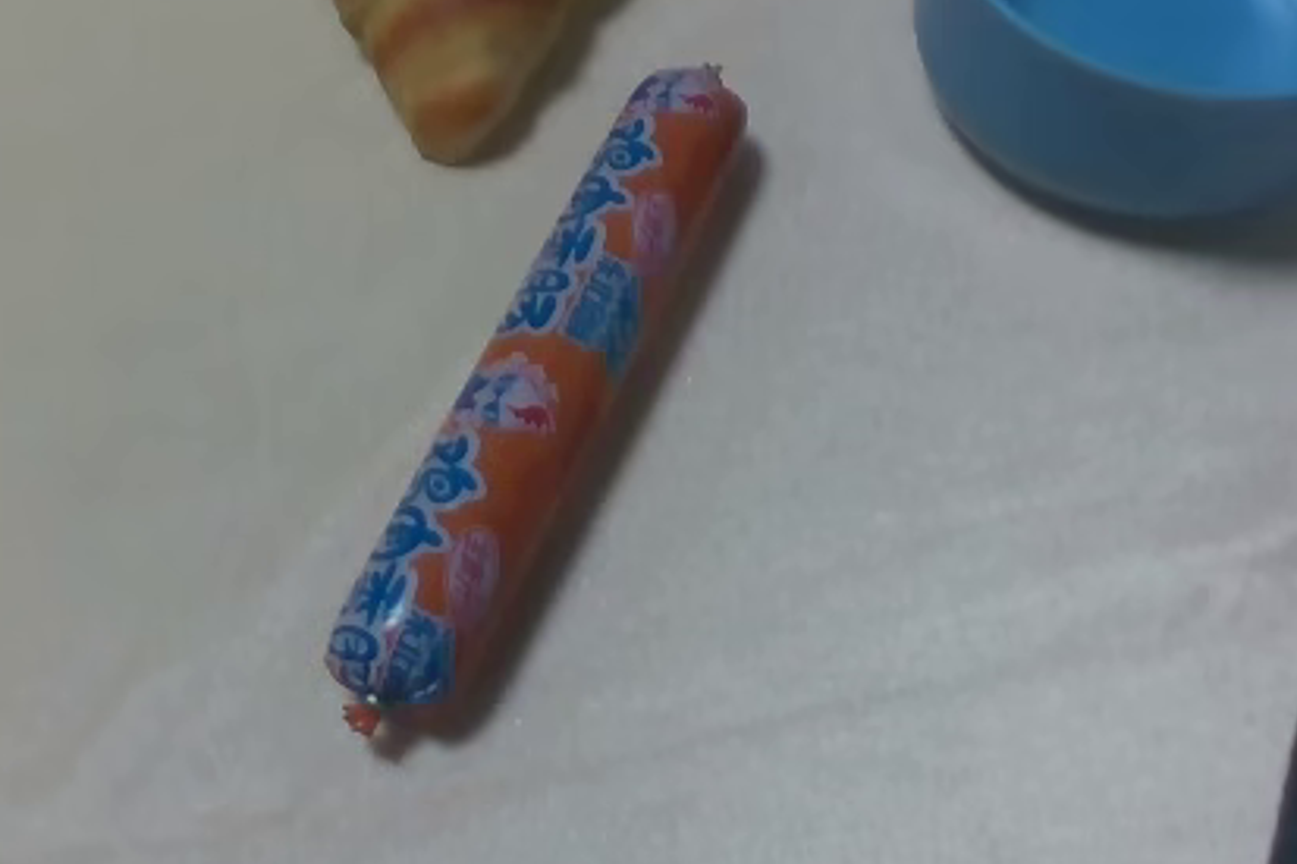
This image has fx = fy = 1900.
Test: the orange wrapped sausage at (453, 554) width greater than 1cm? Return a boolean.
true
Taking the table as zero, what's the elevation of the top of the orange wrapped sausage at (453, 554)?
approximately 2.9cm
